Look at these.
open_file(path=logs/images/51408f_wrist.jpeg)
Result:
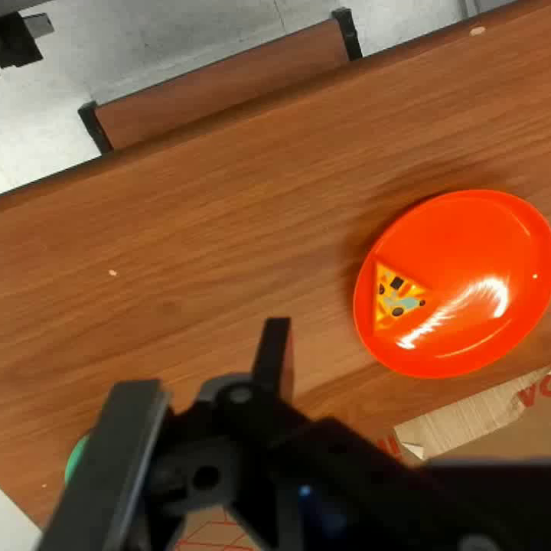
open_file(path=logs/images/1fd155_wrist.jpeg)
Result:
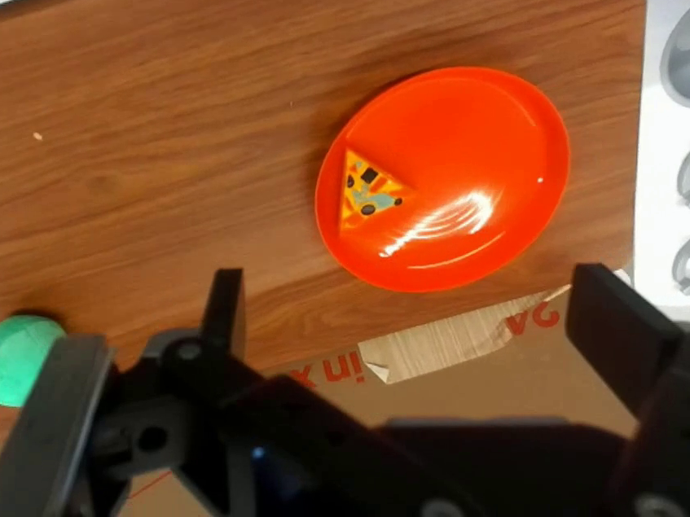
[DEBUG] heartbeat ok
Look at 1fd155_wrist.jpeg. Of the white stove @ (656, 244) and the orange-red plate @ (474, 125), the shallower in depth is the orange-red plate.
